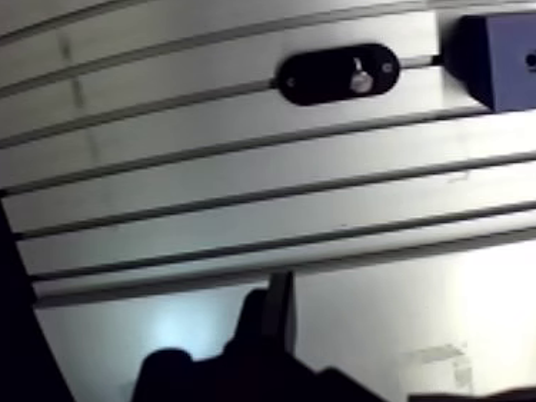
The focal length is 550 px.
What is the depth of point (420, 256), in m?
0.521
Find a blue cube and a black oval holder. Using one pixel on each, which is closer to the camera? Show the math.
Blue cube: at (503, 79), depth ≈ 39.9 cm
Black oval holder: at (308, 77), depth ≈ 45.0 cm
Compare the depths: 39.9 < 45.0
Answer: blue cube
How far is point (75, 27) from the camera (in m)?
0.438
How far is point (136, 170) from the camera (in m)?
0.491
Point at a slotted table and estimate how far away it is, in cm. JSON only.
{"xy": [300, 188], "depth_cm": 50.8}
